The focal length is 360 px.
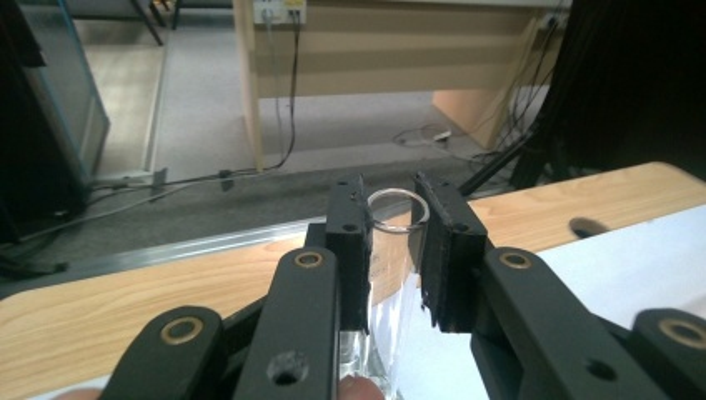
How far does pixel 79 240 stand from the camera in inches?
46.05

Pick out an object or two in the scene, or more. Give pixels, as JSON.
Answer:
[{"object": "clear glass test tube", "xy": [398, 219]}]

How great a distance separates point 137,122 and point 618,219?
2.021 meters

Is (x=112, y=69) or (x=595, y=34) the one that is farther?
(x=112, y=69)

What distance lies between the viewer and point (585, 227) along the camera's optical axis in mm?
400

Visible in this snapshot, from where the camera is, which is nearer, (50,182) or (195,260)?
(195,260)

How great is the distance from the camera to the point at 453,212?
0.088 m

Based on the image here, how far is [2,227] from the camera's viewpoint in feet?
3.485

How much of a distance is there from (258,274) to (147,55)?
9.460ft

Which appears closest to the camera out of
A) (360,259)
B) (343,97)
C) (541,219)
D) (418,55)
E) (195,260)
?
(360,259)

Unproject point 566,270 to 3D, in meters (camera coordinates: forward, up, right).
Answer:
(0.318, -0.063, 0.189)

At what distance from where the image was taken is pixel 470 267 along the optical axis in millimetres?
81

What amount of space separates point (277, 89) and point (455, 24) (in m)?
0.746

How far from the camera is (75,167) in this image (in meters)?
1.164

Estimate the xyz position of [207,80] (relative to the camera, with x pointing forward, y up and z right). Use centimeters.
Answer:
(231.0, 76.4, -93.2)

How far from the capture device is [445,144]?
6.185 ft

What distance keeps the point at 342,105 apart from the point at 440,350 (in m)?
2.029

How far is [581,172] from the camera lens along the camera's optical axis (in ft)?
4.501
